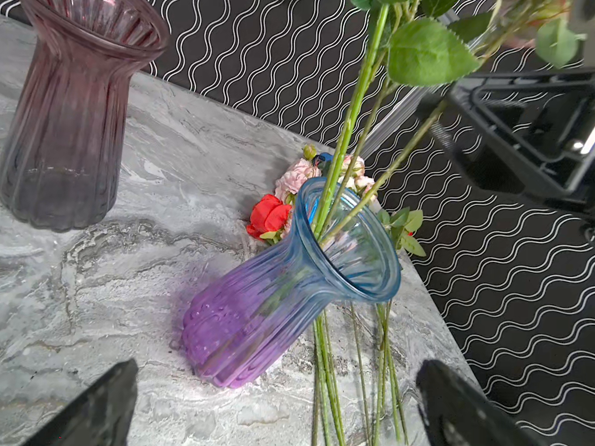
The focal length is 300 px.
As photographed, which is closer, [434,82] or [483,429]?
[483,429]

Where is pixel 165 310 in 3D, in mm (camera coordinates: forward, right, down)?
(324, -148, 91)

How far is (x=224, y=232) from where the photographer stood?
1.449 feet

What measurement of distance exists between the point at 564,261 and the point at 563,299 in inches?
2.79

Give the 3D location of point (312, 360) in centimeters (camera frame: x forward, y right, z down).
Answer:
(41.5, 1.9, 17.7)

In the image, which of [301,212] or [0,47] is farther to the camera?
[0,47]

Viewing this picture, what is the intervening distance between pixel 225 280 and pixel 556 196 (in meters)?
0.247

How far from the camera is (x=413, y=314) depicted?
25.81 inches

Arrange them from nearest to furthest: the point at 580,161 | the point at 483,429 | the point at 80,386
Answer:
the point at 483,429 < the point at 580,161 < the point at 80,386

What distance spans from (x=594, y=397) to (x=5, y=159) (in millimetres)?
921

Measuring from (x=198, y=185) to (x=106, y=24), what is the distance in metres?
0.255

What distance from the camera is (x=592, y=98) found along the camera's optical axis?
16.3cm

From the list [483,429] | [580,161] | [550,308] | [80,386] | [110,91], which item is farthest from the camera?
[550,308]

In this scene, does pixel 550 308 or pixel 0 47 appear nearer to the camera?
pixel 0 47

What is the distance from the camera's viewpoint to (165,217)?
39.0 centimetres

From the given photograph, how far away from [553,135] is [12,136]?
0.393m

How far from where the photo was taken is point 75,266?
0.291m

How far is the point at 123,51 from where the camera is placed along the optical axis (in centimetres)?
18.8

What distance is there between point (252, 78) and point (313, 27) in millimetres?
161

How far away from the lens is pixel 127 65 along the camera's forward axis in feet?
0.661

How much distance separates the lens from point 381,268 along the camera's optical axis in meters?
0.233

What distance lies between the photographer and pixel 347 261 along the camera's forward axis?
0.822ft

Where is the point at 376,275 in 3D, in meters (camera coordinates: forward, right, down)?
(0.230, 0.059, 0.037)
